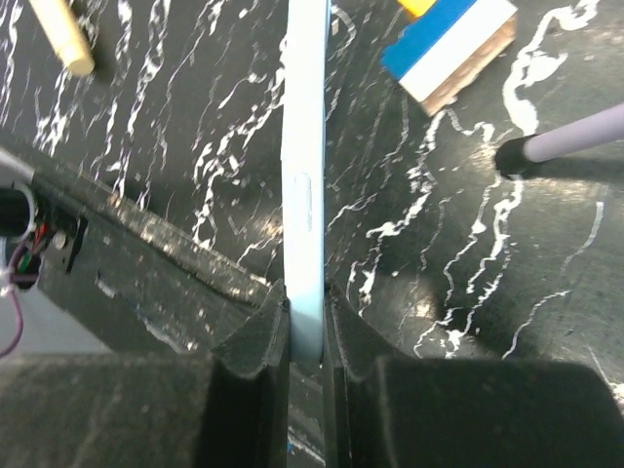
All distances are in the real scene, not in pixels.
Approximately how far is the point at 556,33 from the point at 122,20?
15.47 inches

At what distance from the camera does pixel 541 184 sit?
0.713 feet

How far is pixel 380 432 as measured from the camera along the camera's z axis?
0.042m

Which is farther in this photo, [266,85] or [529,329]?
[266,85]

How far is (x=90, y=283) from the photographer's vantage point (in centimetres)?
41.1

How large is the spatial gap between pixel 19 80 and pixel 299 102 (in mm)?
547

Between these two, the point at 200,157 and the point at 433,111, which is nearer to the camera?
the point at 433,111

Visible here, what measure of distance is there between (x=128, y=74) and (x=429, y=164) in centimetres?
31.9

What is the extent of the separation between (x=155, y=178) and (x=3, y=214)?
0.650ft

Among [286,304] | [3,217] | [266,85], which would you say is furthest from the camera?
[3,217]

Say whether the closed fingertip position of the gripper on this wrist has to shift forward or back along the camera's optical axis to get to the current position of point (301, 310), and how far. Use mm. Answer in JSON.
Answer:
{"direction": "back", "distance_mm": 34}

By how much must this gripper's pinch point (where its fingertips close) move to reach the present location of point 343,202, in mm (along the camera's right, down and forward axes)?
(24, -45, 125)

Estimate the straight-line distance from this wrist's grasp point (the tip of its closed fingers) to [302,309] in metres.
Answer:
0.034

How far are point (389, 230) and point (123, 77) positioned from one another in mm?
321

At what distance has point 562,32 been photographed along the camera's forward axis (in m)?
0.213

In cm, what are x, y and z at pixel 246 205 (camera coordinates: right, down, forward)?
(-5.4, -2.7, 31.4)

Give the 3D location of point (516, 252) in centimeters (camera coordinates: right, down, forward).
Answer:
(12.0, 0.8, 22.3)

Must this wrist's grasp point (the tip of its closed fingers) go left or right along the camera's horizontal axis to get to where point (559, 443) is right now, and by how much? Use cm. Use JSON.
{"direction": "right", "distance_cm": 2.1}

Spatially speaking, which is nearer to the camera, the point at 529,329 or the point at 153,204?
the point at 529,329

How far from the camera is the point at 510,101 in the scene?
225 mm

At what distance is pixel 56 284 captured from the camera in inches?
17.35

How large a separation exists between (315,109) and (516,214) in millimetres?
162

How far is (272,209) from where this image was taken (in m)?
0.302

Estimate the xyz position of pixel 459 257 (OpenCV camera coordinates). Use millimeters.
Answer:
(92, 12, 238)

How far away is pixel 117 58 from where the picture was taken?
0.393 m

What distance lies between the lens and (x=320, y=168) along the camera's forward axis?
0.117 m

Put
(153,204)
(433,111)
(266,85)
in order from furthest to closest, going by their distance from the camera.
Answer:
(153,204), (266,85), (433,111)
